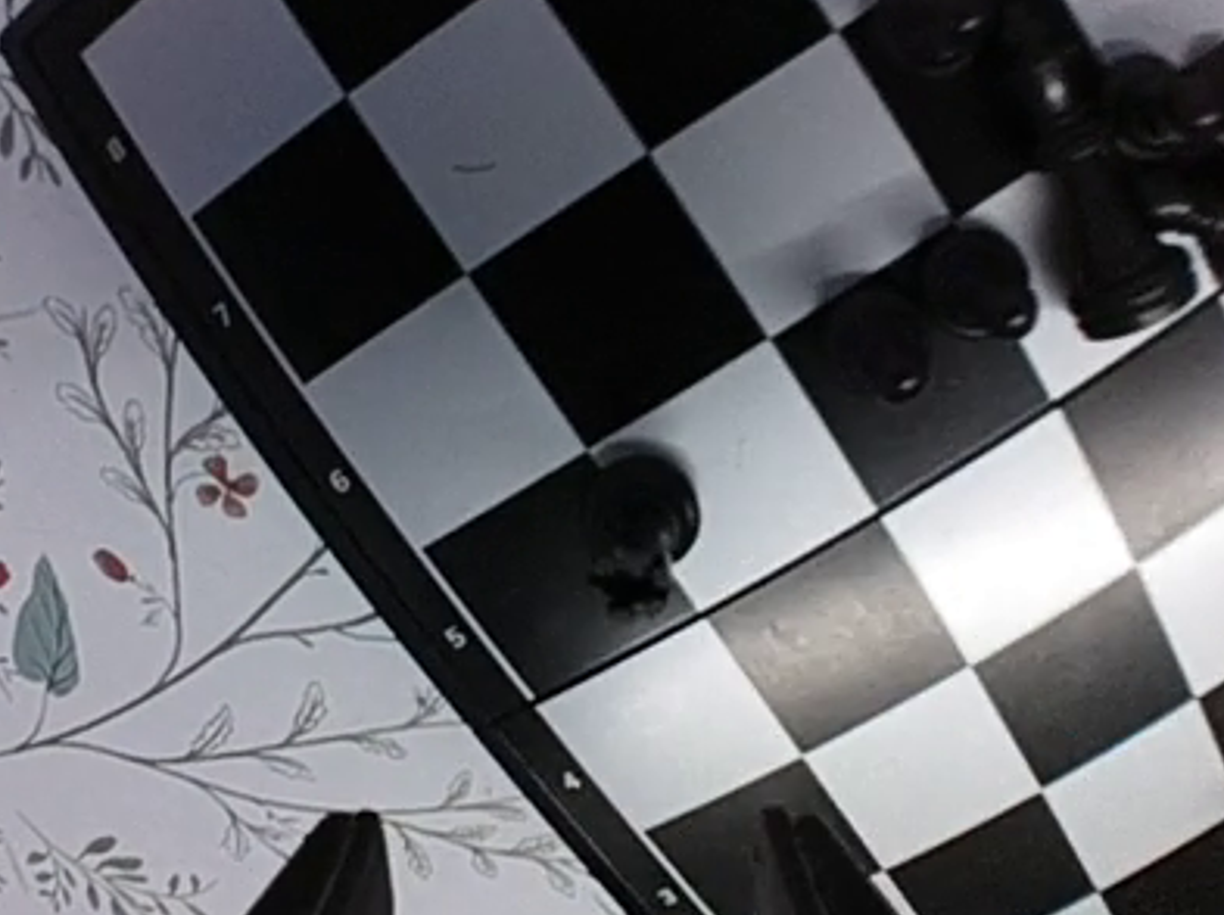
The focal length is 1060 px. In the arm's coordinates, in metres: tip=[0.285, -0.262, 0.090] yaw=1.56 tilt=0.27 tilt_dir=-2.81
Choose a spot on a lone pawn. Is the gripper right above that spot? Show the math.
Lone pawn: pixel (640, 515)
Going straight down, the gripper lands at: (617, 575)
Gap right in the picture ~ 0.004 m
Gap up in the picture ~ 0.014 m
Picture right, in the arm's axes = (cos(yaw), sin(yaw)) = (cos(1.56), sin(1.56)) = (0.011, 1.000)
Picture up, in the arm's axes = (-sin(yaw), cos(yaw)) = (-1.000, 0.011)
Move = gap right * picture right + gap up * picture up = 0.004 * (0.011, 1.000) + 0.014 * (-1.000, 0.011) = (-0.014, 0.004) m
Target = tip + move = (0.285, -0.262) + (-0.014, 0.004) = (0.271, -0.258) m
Distance to move = sqrt((-0.014)**2 + 0.004**2) = 0.015 m
Lined up (within 0.02 m)? 0.015 < 0.02, so yes
